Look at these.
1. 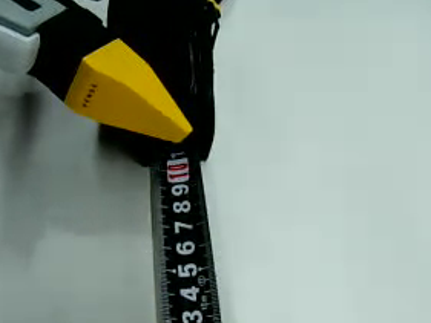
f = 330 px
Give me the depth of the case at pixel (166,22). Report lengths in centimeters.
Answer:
13.1 centimeters
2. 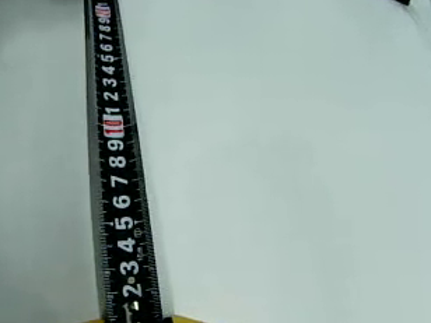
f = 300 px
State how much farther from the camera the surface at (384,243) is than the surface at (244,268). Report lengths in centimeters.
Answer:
2.8 centimeters
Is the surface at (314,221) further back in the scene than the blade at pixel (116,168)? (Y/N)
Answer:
Y
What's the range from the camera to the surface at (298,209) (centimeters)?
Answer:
16.2 centimeters
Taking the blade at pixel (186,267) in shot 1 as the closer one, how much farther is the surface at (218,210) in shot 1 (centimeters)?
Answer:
4.1 centimeters
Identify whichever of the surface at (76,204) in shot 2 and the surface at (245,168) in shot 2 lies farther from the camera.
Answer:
The surface at (245,168) in shot 2
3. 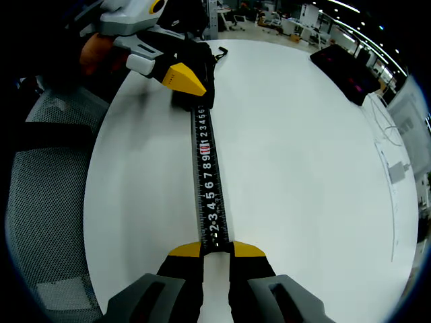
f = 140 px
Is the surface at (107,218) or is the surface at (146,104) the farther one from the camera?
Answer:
The surface at (146,104)
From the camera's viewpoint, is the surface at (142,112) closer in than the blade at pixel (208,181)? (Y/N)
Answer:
N
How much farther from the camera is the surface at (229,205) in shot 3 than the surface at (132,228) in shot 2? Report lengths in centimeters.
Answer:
2.3 centimeters
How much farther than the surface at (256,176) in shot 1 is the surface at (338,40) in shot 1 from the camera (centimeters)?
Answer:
6.8 centimeters
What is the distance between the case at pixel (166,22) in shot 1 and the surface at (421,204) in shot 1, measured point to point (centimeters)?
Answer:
16.1 centimeters
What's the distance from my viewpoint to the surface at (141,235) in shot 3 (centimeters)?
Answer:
13.0 centimeters
